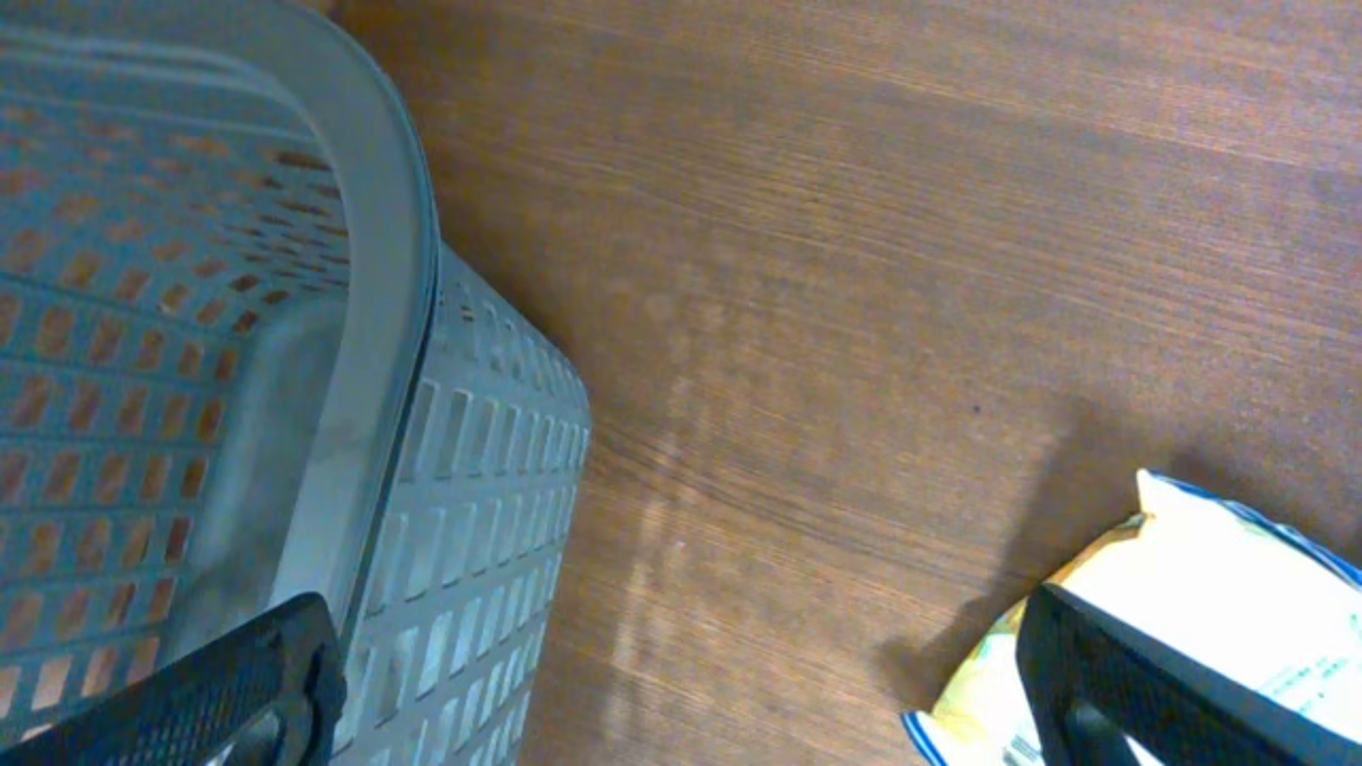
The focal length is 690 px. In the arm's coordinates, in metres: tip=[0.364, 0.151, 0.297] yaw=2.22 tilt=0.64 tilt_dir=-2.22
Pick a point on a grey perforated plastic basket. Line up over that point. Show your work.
Grey perforated plastic basket: at (294, 424)
Going straight down, the gripper lands at: (790, 528)
Gap right in the image ~ -0.307 m
Gap up in the image ~ 0.061 m
Image right, in the arm's axes = (cos(yaw), sin(yaw)) = (cos(2.22), sin(2.22)) = (-0.605, 0.797)
Image up, in the arm's axes = (-sin(yaw), cos(yaw)) = (-0.797, -0.605)
Move = gap right * image right + gap up * image up = -0.307 * (-0.605, 0.797) + 0.061 * (-0.797, -0.605) = (0.137, -0.282) m
Goal = tip + move = (0.364, 0.151) + (0.137, -0.282) = (0.501, -0.131) m
Length of the move = sqrt(0.137**2 + (-0.282)**2) = 0.314 m
Lined up before the move (within 0.02 m)? 0.314 >= 0.02, so no
